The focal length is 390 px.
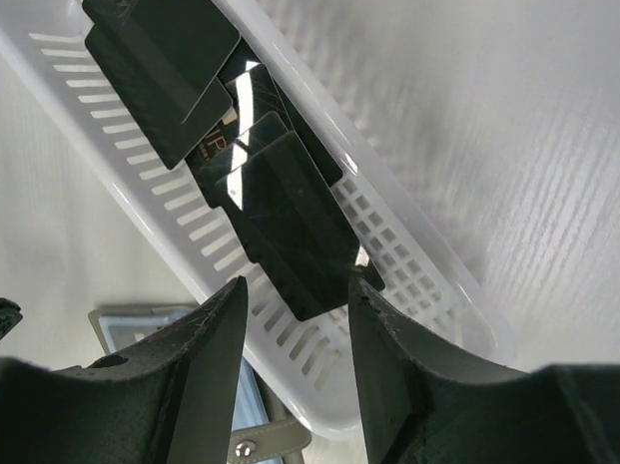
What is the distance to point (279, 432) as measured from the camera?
7.33 inches

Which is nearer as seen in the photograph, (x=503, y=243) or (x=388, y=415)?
(x=388, y=415)

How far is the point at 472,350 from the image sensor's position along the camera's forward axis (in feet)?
0.610

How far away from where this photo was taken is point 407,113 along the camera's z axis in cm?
16.4

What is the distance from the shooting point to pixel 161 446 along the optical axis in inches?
2.39

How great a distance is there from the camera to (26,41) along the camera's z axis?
184 millimetres

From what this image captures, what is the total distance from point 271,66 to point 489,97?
95mm

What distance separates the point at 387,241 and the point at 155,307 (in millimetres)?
161

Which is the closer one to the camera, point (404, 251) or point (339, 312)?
point (404, 251)

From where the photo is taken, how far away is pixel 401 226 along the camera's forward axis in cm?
17.9

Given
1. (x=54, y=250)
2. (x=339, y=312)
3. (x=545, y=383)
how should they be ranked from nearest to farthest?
1. (x=545, y=383)
2. (x=339, y=312)
3. (x=54, y=250)

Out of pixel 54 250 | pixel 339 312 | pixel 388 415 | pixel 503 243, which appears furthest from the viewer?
pixel 54 250

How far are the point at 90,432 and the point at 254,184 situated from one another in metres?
0.154

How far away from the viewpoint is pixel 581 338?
16.8 cm

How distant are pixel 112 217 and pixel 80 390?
227 mm

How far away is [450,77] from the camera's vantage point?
154 mm

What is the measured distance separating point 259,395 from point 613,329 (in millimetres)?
166

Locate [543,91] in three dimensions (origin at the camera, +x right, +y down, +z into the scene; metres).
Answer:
(0.087, -0.053, 0.145)

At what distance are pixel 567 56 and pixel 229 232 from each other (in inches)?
6.57

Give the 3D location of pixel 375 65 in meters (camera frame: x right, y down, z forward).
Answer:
(0.027, -0.070, 0.163)

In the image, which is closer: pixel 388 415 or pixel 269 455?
pixel 388 415

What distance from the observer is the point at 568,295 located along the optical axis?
164 millimetres

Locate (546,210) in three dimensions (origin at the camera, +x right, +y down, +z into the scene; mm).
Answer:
(96, -9, 157)
